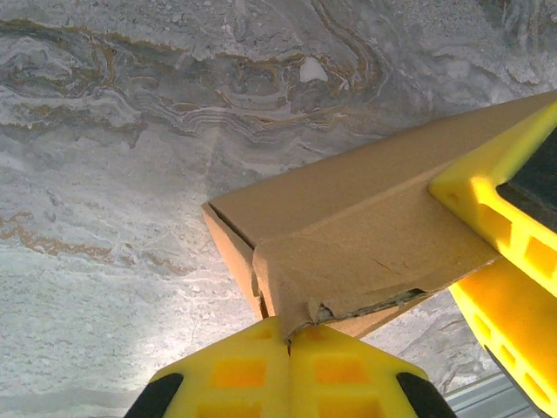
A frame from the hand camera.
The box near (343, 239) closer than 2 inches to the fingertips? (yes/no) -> Yes
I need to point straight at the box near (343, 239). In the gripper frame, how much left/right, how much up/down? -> Right by 0.6 inches / up by 0.8 inches
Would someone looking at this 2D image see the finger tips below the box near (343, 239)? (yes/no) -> Yes
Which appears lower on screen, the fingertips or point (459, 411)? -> Point (459, 411)
